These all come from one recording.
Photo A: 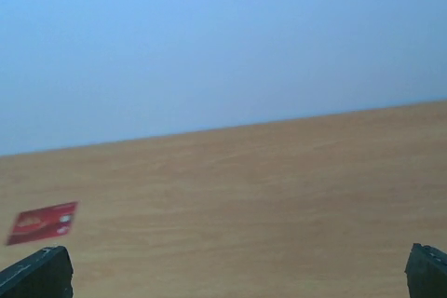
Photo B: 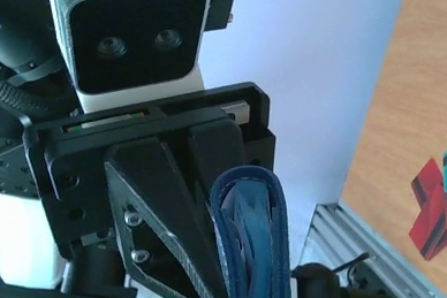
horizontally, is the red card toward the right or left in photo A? left
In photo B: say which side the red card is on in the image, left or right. right
